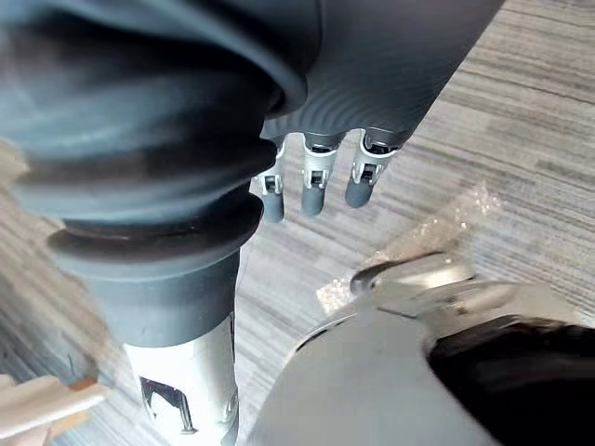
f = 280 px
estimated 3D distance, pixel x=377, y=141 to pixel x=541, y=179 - 51.7 centimetres
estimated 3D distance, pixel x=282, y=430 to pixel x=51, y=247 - 8.6 centimetres
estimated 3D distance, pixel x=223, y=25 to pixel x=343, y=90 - 4.5 centimetres
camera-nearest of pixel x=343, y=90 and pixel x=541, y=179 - pixel x=343, y=90
